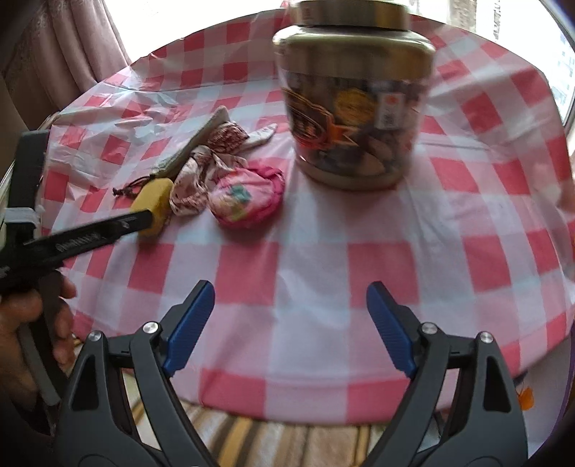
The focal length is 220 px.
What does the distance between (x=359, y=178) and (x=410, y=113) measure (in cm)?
7.5

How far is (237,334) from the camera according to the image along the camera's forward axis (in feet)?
0.490

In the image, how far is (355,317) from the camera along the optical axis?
145 mm

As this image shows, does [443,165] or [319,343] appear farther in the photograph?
[443,165]

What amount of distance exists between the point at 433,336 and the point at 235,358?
135 mm

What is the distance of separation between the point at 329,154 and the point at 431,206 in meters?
0.112

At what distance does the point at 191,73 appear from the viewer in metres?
0.392

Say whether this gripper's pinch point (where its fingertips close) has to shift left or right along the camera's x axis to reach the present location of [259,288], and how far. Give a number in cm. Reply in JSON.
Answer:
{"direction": "left", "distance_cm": 2.6}

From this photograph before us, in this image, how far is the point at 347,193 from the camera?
0.673 feet

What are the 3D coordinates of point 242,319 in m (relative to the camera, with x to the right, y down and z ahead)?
(-0.037, 0.072, 0.156)

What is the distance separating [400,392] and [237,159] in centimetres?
27.3

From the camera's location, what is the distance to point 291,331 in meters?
0.147

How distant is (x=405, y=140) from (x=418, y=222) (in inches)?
2.90

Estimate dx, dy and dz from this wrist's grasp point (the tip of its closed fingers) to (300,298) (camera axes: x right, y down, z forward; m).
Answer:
(0.007, 0.019, 0.030)

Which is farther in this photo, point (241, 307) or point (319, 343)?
point (241, 307)

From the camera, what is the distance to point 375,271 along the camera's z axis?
0.529 ft

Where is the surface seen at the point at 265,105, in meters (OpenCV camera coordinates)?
(-0.043, -0.202, 0.336)

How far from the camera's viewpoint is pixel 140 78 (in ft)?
1.226

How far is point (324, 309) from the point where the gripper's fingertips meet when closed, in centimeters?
4.1

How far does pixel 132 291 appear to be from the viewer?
0.593ft

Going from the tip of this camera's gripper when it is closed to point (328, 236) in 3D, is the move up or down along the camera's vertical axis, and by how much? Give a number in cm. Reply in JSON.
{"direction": "up", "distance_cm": 2.6}

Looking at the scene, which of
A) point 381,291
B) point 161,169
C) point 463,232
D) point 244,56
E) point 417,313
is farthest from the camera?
point 244,56

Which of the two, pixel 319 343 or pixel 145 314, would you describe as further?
pixel 145 314

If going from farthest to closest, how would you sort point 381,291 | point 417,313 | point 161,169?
point 161,169 → point 417,313 → point 381,291

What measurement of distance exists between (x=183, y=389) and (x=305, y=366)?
103 mm

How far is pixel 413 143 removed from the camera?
0.178 metres

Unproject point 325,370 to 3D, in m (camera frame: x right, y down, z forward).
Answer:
(0.024, 0.101, 0.127)
